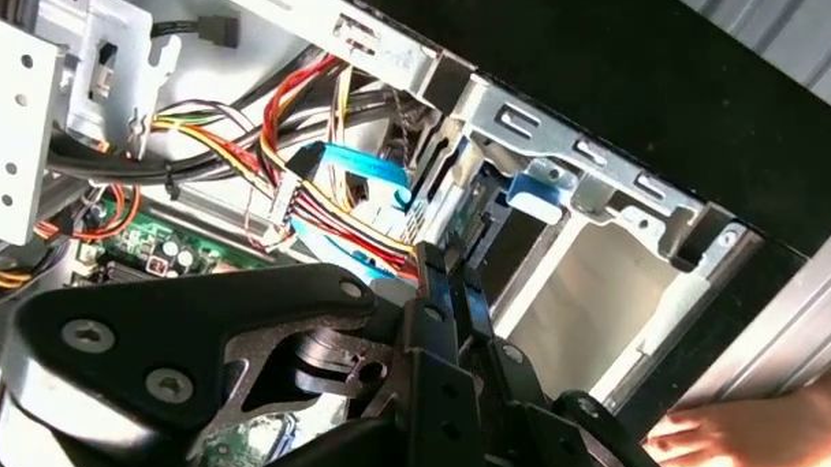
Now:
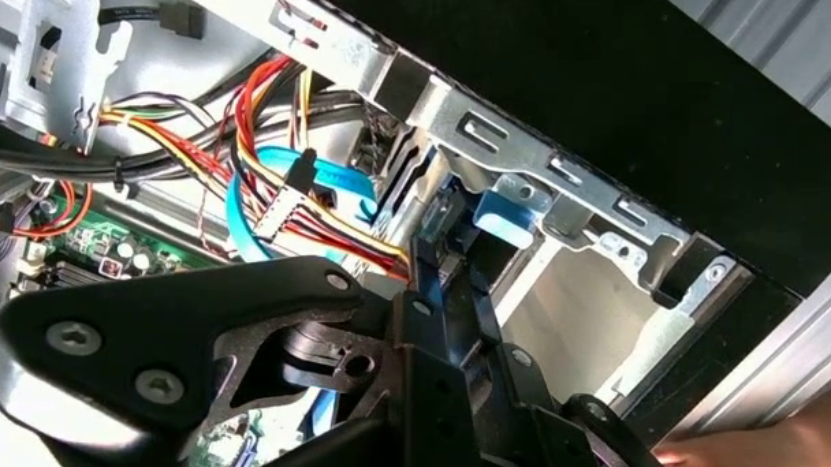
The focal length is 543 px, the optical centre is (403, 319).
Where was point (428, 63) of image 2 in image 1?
[470, 63]
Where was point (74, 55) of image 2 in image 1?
[129, 69]
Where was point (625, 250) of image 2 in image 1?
[645, 222]
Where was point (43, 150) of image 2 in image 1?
[99, 157]
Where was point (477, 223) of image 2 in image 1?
[510, 202]
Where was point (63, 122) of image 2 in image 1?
[118, 130]
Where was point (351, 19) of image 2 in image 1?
[401, 26]
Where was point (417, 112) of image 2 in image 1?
[460, 106]
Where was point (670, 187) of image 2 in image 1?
[685, 163]
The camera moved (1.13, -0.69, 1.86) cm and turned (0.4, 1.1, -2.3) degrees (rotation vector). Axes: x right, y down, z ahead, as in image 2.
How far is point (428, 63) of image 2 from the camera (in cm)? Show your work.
In image 1: (470, 63)
Lens distortion: small
Without the rotation = (470, 63) rotated by (-0.4, -1.1, 2.3) degrees = (469, 71)
Shift in x = 469 - 428 = 41 px
Pixels from centre = 469 - 403 = 66 px
Depth = (focal length * move right - pixels from centre * move ahead) / shift = (543 * 1.13 - 66 * 1.86) / 41 = (613.59 - 122.76) / 41 = 490.83 / 41 = 12.0 cm
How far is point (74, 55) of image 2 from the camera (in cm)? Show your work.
In image 1: (129, 69)
Lens distortion: small
Without the rotation = (129, 69) rotated by (-0.4, -1.1, 2.3) degrees = (127, 60)
Shift in x = 127 - 74 = 53 px
Pixels from centre = 127 - 403 = -276 px
Depth = (focal length * move right - pixels from centre * move ahead) / shift = (543 * 1.13 - (-276) * 1.86) / 53 = (613.59 - (-513.36)) / 53 = 1126.95 / 53 = 21.3 cm
